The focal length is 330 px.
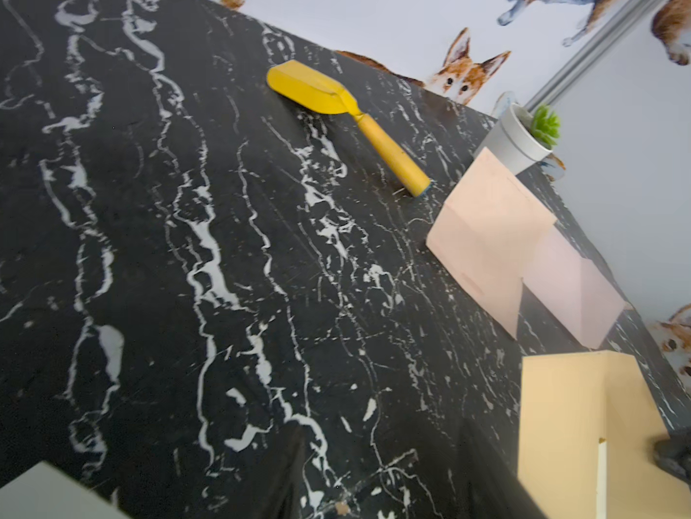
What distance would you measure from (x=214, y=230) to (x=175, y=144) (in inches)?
2.83

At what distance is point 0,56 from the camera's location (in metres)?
0.221

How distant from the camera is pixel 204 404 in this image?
0.181 metres

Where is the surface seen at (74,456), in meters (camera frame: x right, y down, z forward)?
(-0.111, 0.076, 0.151)

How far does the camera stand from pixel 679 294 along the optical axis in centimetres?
52.3

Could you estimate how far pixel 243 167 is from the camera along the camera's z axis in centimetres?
27.0

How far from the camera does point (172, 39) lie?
0.990 feet

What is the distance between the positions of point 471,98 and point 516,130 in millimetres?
258

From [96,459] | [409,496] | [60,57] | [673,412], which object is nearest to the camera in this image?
[96,459]

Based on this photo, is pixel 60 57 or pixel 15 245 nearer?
pixel 15 245

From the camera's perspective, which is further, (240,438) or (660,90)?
(660,90)

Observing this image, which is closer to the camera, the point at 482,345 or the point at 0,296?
the point at 0,296

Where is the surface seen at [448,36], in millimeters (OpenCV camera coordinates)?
(171, -342, 509)

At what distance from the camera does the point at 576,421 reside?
173mm

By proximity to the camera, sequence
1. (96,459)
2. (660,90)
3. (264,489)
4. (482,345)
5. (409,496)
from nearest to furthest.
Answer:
1. (264,489)
2. (96,459)
3. (409,496)
4. (482,345)
5. (660,90)

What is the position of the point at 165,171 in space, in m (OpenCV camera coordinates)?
(-0.120, -0.056, 0.235)

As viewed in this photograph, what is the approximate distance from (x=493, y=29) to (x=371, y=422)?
60.6cm

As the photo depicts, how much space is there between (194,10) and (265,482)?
0.400 m

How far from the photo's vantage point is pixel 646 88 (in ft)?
1.788

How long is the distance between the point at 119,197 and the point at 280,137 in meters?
0.140

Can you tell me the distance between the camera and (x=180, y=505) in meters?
0.158

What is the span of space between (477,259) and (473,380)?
0.144 metres

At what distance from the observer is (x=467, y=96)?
25.12 inches
